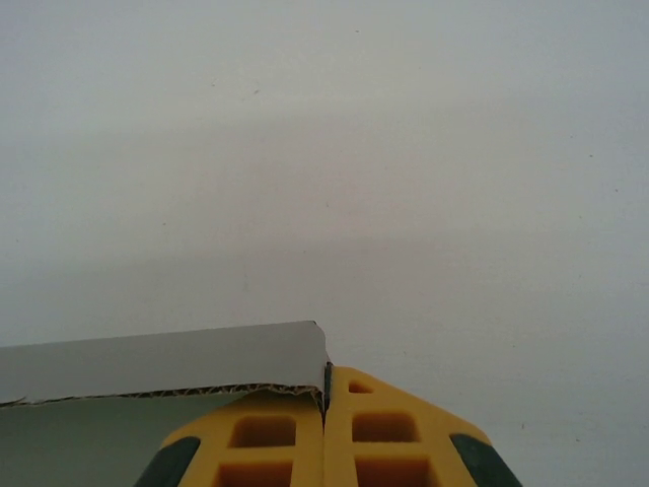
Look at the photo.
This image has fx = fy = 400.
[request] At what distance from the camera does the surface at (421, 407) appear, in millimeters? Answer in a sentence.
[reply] The estimated depth of the surface at (421, 407) from the camera is 73 millimeters.
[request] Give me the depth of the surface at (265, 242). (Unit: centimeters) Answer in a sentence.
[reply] From the viewpoint of this photo, the surface at (265, 242) is 23.5 centimeters away.
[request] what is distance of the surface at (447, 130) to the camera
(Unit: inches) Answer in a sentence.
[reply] The surface at (447, 130) has a depth from the camera of 10.0 inches.
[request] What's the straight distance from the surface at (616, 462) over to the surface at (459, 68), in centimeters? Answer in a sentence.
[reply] The distance of the surface at (616, 462) from the surface at (459, 68) is about 24.3 centimeters.
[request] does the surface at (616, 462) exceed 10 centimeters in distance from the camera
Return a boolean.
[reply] True
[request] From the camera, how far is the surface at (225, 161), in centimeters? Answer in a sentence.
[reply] Measured from the camera, the surface at (225, 161) is 26.5 centimeters away.
